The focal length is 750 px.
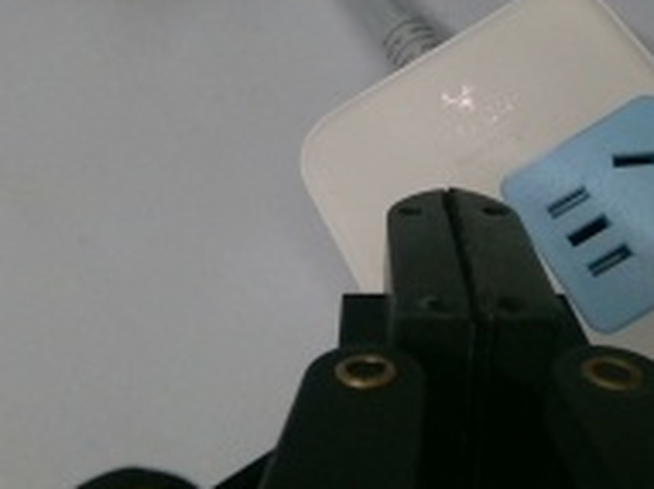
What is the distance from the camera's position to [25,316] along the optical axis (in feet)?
0.64

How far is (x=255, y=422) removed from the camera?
0.546 feet

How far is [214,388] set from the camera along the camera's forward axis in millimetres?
172

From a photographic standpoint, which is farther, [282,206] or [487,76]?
[282,206]

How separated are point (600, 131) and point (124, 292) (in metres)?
0.12

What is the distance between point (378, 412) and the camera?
65 millimetres

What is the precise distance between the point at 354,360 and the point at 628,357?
0.03m

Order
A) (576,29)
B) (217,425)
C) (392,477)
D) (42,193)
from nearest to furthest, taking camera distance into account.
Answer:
(392,477) < (576,29) < (217,425) < (42,193)

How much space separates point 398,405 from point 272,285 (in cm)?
11.1

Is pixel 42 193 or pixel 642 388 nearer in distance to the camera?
pixel 642 388

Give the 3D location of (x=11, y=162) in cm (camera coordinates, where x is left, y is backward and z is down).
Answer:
(8.8, -21.2, -2.3)

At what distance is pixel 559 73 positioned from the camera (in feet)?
0.46

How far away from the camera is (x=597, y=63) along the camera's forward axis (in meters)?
0.14

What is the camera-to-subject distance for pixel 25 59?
0.730ft

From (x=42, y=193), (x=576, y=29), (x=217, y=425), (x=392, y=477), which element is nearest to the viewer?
(x=392, y=477)

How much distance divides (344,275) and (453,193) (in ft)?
0.22

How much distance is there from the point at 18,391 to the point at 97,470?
0.100 feet

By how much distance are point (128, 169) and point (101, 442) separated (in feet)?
0.23

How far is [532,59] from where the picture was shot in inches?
5.60

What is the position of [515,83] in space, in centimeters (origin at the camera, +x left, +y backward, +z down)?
(-3.7, -14.2, -3.1)

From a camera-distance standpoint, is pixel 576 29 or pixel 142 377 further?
pixel 142 377

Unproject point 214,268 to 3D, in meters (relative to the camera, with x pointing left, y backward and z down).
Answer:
(0.027, -0.181, 0.005)

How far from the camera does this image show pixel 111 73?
21.0 cm
